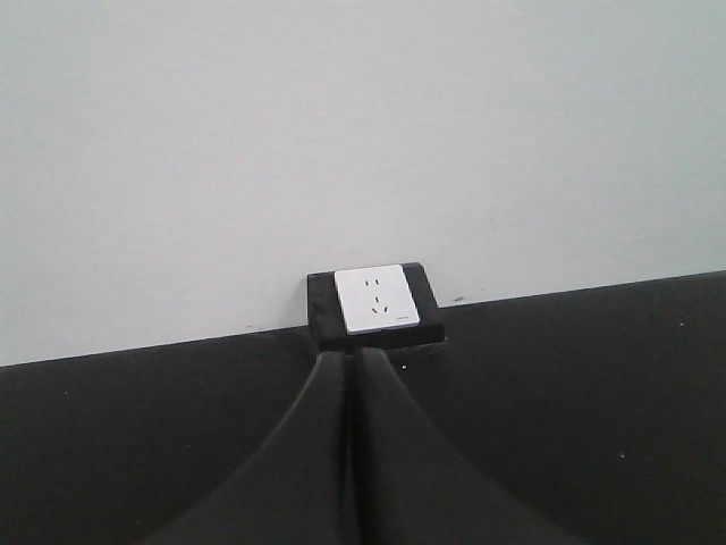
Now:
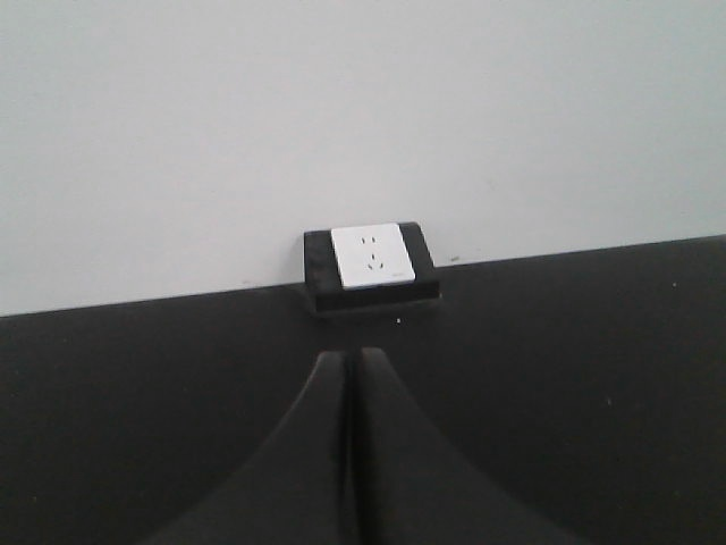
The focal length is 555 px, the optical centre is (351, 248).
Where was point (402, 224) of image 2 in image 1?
[405, 265]
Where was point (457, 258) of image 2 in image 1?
[461, 298]
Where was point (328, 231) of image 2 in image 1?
[331, 273]
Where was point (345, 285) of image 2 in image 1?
[349, 329]
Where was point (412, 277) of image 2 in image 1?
[416, 320]
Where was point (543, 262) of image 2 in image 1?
[548, 301]
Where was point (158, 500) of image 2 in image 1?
out of view
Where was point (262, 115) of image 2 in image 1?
[265, 160]
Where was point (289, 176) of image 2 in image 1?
[292, 220]
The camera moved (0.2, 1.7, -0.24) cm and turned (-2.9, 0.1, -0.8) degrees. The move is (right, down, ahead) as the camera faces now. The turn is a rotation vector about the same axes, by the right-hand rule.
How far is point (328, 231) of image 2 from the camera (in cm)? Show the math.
In image 1: (331, 273)
Lens distortion: small
With the camera's turn undone = (331, 273) rotated by (2.9, -0.1, 0.8) degrees = (330, 245)
Disparity in y = 245 − 231 = 14 px
Pixels from centre = 245 − 248 = -3 px
Depth = (focal length × move down − pixels from centre × move ahead) / disparity = (555 × 1.7 − (-3) × (-0.24)) / 14 = (943.5 − 0.72) / 14 = 942.78 / 14 = 67.3 cm
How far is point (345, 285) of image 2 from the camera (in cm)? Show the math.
In image 1: (349, 329)
Lens distortion: small
With the camera's turn undone = (349, 329) rotated by (2.9, -0.1, 0.8) degrees = (347, 300)
Disparity in y = 300 − 285 = 15 px
Pixels from centre = 300 − 248 = 52 px
Depth = (focal length × move down − pixels from centre × move ahead) / disparity = (555 × 1.7 − 52 × (-0.24)) / 15 = (943.5 − (-12.48)) / 15 = 955.98 / 15 = 63.7 cm
